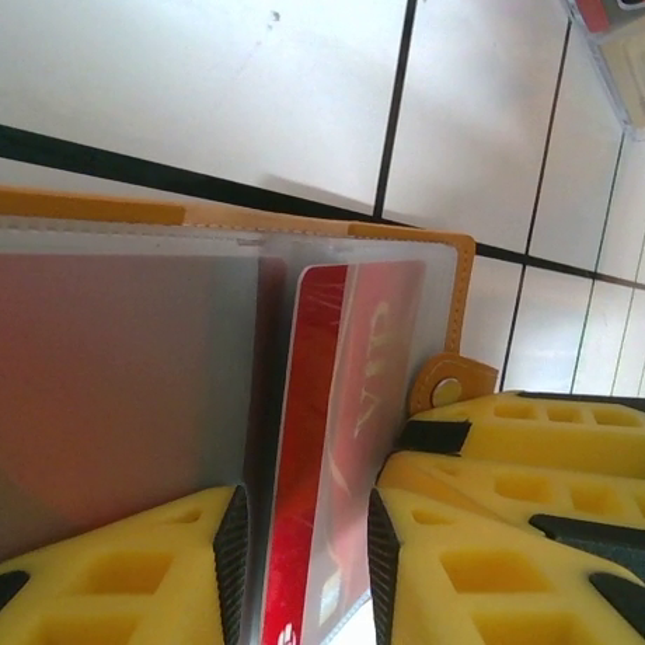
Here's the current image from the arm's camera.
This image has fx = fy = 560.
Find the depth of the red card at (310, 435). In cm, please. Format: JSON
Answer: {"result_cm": 10}
